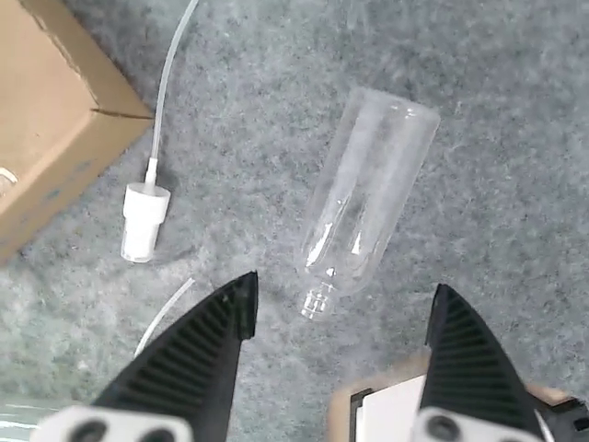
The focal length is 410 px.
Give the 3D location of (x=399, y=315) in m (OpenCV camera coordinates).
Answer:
(0.055, 0.053, 0.234)

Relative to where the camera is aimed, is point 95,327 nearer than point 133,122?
No

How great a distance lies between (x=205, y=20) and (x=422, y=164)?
5.48 inches

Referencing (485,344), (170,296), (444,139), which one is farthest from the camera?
(170,296)

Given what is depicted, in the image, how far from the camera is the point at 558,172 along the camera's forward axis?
0.691 feet

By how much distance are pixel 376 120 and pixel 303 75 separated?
46 millimetres

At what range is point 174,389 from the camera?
0.290 ft

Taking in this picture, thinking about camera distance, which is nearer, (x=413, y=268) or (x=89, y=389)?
(x=413, y=268)

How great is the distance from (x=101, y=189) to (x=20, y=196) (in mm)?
54

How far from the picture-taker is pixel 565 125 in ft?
0.677

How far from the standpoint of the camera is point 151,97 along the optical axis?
23.8cm

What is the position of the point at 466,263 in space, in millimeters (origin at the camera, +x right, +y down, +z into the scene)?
(88, 23, 225)

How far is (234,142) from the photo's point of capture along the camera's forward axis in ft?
0.763

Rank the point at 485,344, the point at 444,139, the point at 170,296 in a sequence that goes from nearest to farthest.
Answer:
the point at 485,344 → the point at 444,139 → the point at 170,296

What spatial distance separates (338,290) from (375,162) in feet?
0.245

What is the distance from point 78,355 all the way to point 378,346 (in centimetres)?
18.6

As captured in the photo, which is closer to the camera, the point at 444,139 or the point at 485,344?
the point at 485,344

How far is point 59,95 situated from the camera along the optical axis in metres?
0.237

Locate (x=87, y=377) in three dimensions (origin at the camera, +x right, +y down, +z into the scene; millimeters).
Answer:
(-136, 98, 263)

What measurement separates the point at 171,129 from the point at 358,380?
0.182 meters

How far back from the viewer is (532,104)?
209 millimetres

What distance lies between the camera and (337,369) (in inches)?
9.66

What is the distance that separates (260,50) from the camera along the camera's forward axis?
0.222 meters
